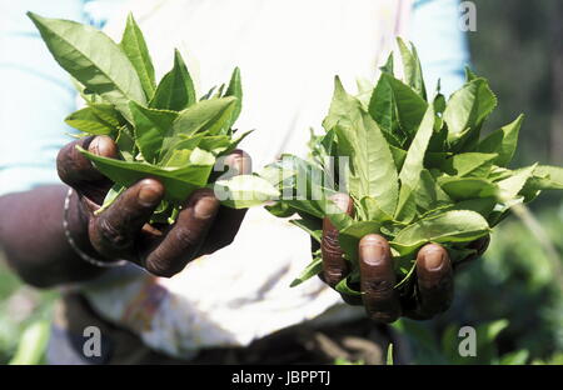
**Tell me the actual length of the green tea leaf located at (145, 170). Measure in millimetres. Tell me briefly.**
Probably 109 mm.

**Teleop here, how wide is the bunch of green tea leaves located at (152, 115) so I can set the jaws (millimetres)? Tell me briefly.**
Looks like 162 mm.

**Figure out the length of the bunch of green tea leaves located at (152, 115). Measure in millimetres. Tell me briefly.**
Probably 242 mm.

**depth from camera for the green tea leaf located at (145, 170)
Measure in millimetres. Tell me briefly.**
Close to 978 mm.

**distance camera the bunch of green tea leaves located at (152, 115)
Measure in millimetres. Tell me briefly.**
977 mm from the camera.

